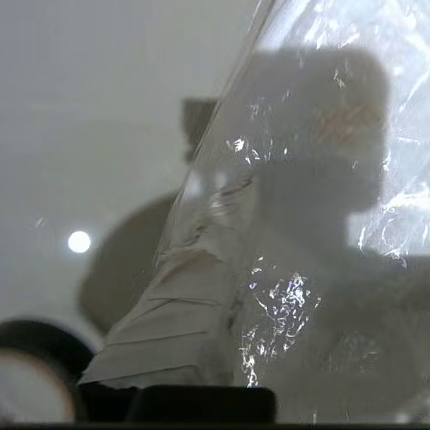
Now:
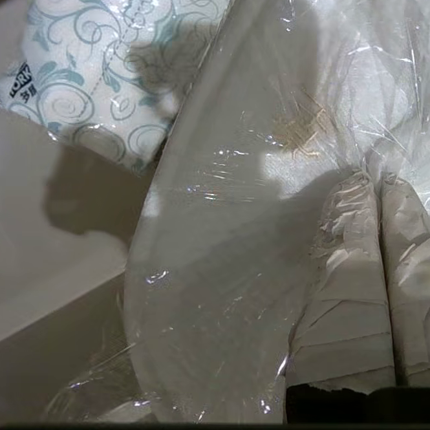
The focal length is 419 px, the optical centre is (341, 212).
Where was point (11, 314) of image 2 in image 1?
out of view
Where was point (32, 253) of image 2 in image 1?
out of view
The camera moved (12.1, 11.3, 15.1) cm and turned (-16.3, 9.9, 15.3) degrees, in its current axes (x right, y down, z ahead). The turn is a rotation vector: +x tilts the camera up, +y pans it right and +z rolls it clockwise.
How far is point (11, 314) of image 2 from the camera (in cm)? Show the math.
In image 1: out of view, so can't triangulate
Depth ≈ 33.2 cm
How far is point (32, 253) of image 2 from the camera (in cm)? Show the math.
In image 1: out of view, so can't triangulate
Depth ≈ 31.2 cm
